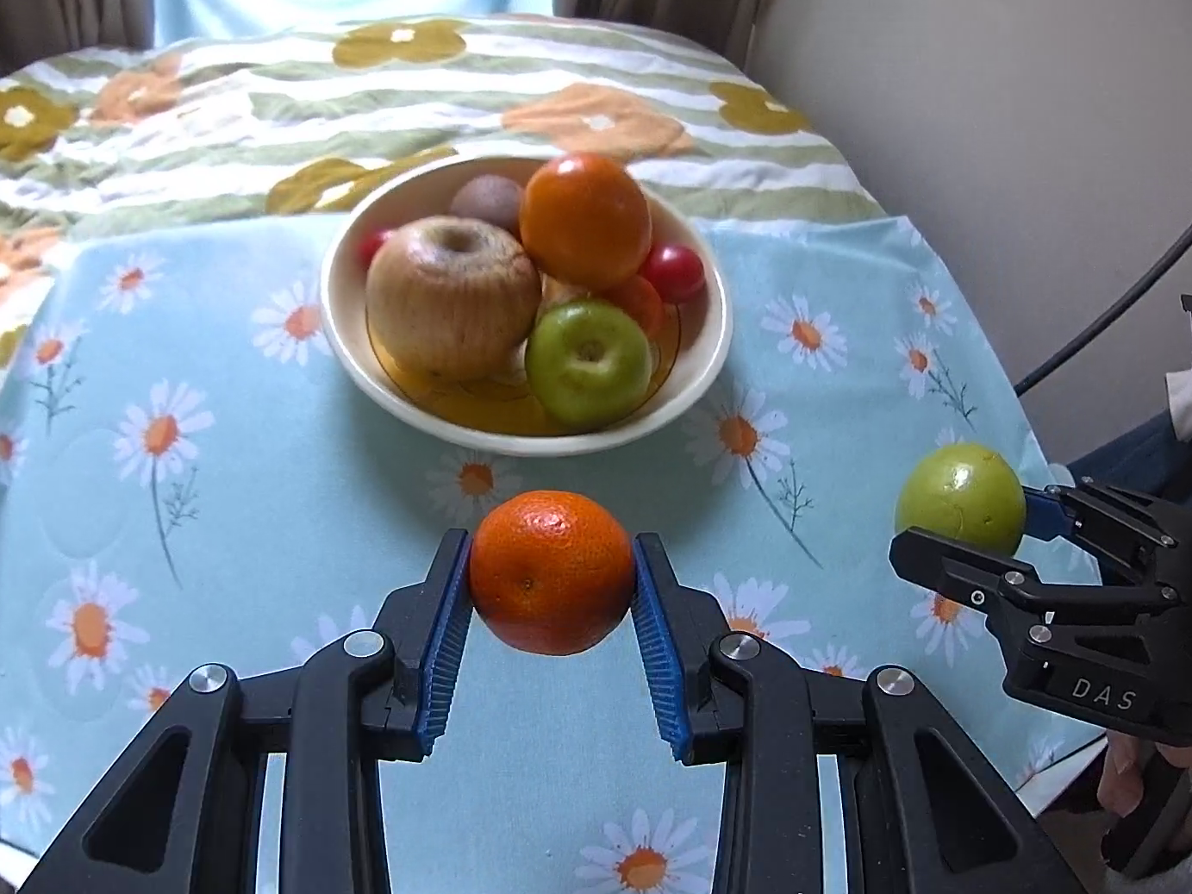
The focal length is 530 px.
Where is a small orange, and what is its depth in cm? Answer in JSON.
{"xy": [549, 553], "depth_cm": 10.0}
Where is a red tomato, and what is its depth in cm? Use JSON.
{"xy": [674, 270], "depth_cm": 25.1}
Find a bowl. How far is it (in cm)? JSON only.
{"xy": [425, 191], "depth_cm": 27.8}
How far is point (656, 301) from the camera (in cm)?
24.5
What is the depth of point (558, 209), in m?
0.20
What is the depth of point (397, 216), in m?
0.27
